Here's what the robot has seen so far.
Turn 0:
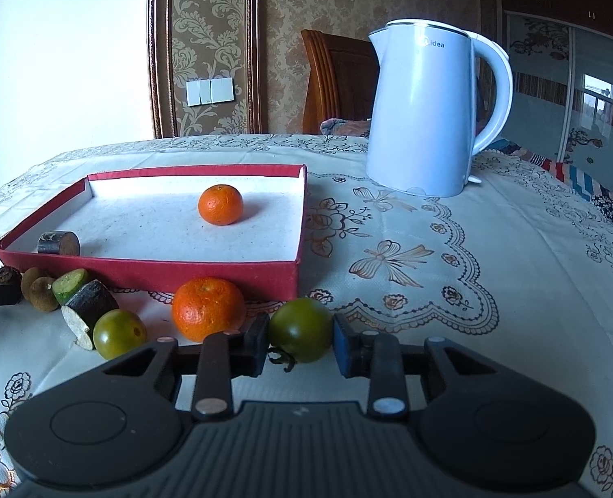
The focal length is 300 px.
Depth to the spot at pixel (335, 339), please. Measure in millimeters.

123 mm

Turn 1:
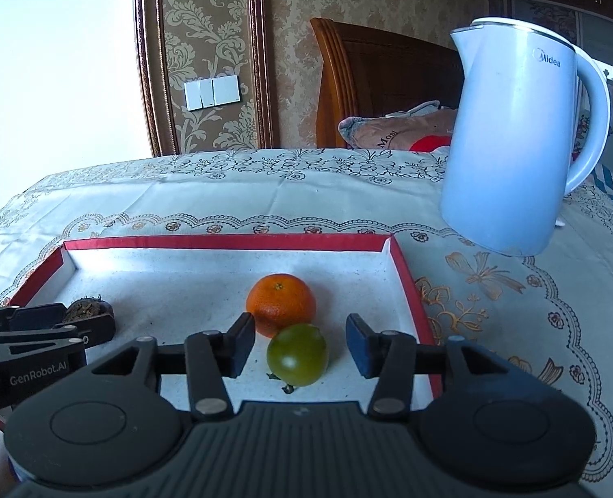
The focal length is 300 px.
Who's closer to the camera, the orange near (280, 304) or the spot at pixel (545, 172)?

the orange near (280, 304)

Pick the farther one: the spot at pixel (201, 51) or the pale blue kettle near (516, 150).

the spot at pixel (201, 51)

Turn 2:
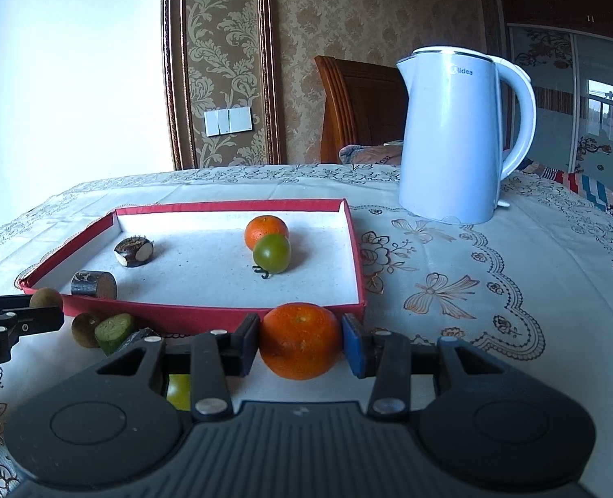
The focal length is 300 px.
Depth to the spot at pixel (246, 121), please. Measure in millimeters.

1021 mm

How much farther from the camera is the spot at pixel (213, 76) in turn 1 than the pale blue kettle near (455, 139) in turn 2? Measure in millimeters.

453 mm

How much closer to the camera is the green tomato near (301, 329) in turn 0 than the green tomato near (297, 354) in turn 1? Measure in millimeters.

25 mm

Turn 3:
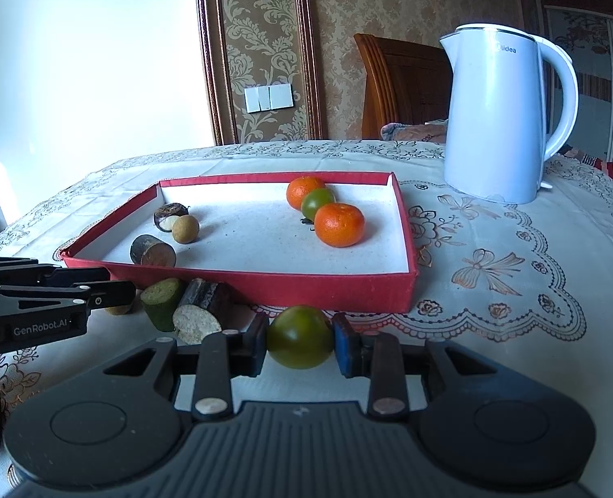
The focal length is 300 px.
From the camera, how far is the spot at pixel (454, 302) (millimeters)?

194 mm

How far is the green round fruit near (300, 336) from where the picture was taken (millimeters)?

122 mm

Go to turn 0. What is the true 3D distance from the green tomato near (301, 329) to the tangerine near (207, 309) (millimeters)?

63 mm

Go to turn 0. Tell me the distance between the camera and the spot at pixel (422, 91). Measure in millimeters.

318 mm

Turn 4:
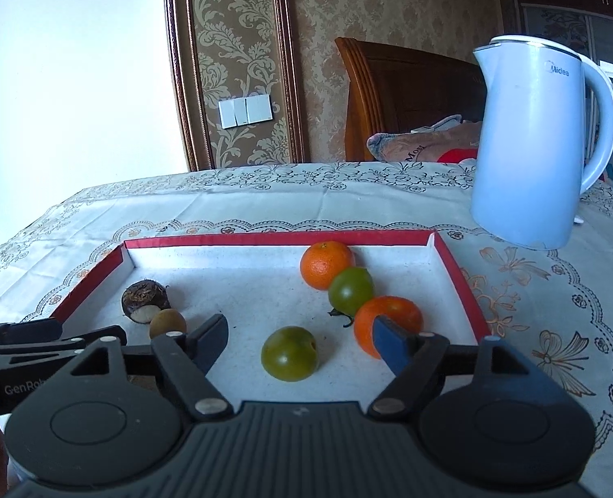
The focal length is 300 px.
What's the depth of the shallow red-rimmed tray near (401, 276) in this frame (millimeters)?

250 mm

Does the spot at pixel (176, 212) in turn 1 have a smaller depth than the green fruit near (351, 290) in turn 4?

no

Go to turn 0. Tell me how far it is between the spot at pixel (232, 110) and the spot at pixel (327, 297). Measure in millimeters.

1016 mm

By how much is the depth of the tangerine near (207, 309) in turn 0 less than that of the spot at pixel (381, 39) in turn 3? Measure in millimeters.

906 mm

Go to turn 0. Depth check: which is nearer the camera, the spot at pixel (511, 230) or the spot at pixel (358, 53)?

the spot at pixel (511, 230)

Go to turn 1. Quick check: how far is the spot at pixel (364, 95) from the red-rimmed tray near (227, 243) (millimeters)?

1064 mm

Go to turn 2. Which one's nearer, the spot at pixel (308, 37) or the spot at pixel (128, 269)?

the spot at pixel (128, 269)

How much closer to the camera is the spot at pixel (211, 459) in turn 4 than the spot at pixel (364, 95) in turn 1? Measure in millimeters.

1026 mm

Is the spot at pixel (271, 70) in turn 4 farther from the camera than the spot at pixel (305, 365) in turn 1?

yes

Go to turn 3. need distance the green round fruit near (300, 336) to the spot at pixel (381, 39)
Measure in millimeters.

1382 mm

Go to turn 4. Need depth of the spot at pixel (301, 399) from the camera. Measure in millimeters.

163 mm

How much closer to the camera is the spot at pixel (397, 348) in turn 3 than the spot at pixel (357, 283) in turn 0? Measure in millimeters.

136 mm

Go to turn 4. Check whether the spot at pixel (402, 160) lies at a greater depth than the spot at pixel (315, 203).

yes

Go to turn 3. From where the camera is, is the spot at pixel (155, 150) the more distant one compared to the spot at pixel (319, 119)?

no

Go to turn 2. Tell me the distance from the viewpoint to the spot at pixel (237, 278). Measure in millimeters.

267 mm

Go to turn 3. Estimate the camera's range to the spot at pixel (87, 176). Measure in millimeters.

691 mm

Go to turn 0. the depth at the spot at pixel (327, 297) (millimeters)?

207 mm

